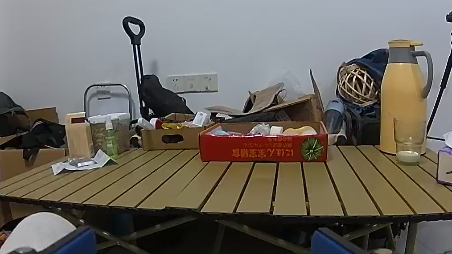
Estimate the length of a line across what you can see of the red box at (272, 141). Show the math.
Physical size ≈ 32.4 cm
Edge pixels: (199, 141), (327, 141)
Apparent size = 327 - 199 = 128 px
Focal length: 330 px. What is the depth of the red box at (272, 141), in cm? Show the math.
Distance = focal length · physical size / apparent size = 330 · 32.4 / 128 = 83.5 cm
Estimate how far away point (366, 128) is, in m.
0.968
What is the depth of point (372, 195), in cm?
53.9
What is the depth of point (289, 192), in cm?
60.2
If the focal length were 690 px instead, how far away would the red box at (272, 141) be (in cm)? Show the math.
Distance = focal length · physical size / apparent size = 690 · 32.4 / 128 = 174.7 cm
